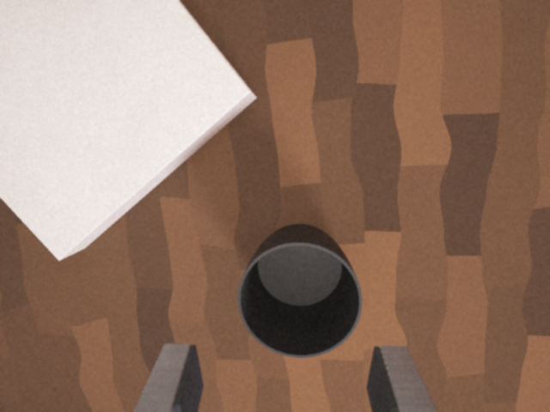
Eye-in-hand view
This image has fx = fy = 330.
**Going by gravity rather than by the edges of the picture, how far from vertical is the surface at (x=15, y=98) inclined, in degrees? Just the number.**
90

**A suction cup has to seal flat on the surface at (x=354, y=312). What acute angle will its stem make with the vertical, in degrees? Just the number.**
88

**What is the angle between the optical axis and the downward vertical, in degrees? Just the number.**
12

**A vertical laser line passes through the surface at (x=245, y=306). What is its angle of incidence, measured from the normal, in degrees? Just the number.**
88

